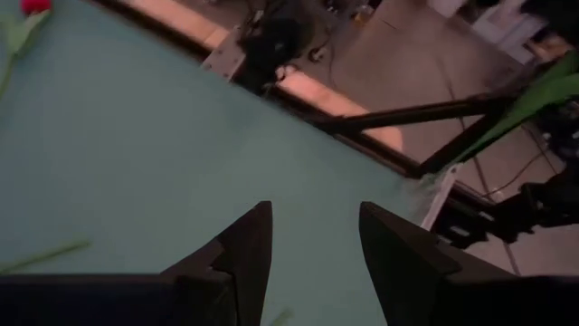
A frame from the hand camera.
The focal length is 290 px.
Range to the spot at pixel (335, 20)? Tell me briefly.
Estimated at 314.6 centimeters.
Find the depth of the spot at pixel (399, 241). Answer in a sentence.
Its depth is about 7.3 centimeters.
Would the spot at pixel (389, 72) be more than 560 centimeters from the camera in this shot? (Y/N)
N
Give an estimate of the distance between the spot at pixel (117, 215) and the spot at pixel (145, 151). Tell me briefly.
About 8.8 centimeters.
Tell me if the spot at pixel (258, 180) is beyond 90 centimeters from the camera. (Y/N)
N
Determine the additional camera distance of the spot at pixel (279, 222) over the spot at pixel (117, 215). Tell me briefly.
Close to 8.5 centimeters.
